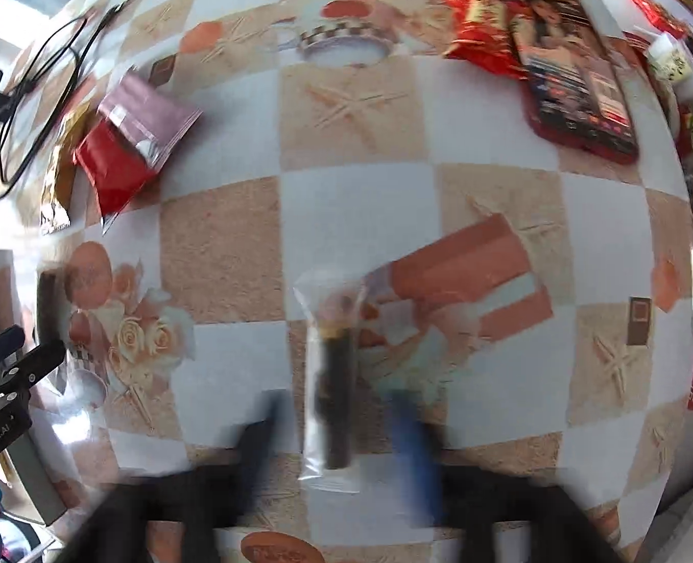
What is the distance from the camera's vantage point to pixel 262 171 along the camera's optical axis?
146 mm

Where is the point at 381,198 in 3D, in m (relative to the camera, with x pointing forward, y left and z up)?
(0.142, -0.016, 0.038)

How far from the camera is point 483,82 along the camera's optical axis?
0.450 ft

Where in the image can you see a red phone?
(575, 70)

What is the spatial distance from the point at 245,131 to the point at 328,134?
0.044 meters

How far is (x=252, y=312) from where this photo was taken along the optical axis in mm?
146

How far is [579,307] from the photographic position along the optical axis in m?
0.129

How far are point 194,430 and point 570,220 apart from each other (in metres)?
0.232

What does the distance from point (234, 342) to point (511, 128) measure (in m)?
0.181

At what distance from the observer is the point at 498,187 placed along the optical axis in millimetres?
137

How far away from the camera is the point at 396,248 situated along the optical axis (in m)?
0.138

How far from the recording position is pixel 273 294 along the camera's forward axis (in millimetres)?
144

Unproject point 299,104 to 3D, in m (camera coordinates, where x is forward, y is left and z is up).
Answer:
(0.145, 0.024, 0.093)

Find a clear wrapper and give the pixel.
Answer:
[333, 392]

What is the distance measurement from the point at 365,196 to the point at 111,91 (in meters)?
0.189

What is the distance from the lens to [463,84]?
138 mm
